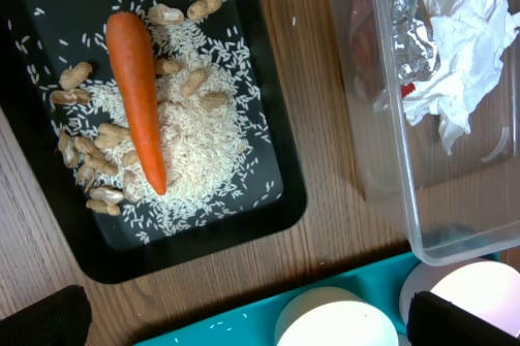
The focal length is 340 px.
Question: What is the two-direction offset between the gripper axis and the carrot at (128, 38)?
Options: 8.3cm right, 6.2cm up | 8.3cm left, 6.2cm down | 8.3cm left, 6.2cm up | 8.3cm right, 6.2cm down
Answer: 8.3cm left, 6.2cm up

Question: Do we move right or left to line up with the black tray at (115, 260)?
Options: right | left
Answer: left

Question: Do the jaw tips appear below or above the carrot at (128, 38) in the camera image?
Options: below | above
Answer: below

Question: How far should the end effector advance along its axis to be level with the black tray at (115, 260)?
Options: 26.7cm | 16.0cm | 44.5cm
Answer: 16.0cm

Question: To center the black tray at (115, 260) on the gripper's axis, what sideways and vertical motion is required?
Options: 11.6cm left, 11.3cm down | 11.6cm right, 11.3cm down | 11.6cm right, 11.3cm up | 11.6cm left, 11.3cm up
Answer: 11.6cm left, 11.3cm down

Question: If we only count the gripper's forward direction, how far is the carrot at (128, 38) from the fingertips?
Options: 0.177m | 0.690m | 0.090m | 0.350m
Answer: 0.177m

